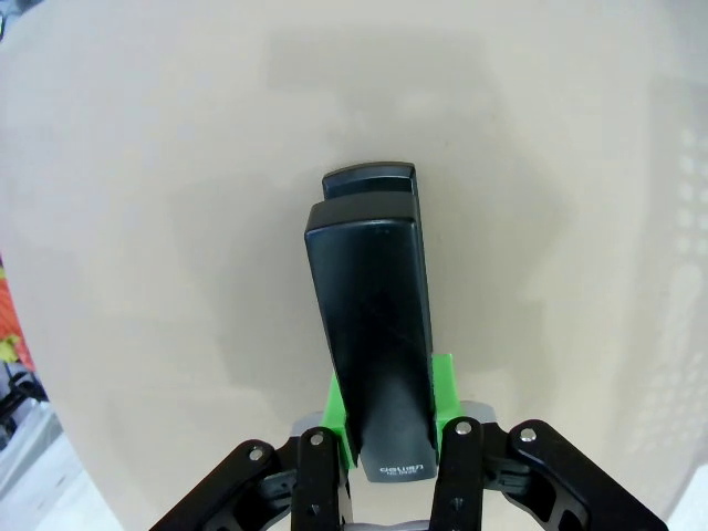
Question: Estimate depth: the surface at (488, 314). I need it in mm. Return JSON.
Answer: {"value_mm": 158}

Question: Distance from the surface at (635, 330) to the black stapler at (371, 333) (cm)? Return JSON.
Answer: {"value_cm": 13.7}

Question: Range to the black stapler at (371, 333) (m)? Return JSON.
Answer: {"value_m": 0.107}

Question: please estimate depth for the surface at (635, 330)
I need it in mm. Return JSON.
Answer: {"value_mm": 156}

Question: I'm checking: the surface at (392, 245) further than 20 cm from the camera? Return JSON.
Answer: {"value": false}

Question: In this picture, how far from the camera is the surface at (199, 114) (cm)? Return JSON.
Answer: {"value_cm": 14.1}

